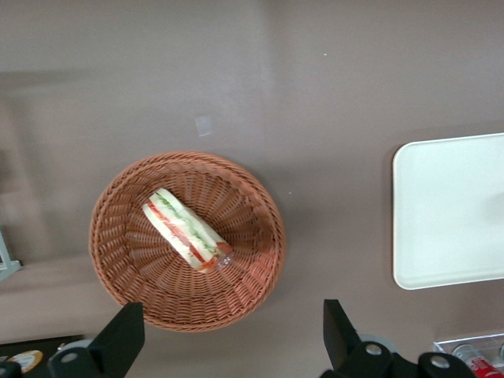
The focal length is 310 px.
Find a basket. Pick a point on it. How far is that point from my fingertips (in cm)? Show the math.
Where the fingertips would meet: at (231, 291), depth ≈ 16.3 cm
Basket: at (157, 304), depth ≈ 50.9 cm
Ahead = object depth - fingertip depth = 50.9 - 16.3 = 34.6 cm
Right of the fingertips ≈ -14.9 cm
Down from the fingertips ≈ 13.3 cm
Straight-line distance = √(ahead² + right² + down²) = √(34.6² + (-14.9)² + 13.3²) = 40.0 cm
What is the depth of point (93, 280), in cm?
53.5
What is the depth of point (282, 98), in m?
0.48
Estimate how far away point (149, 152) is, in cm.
49.1
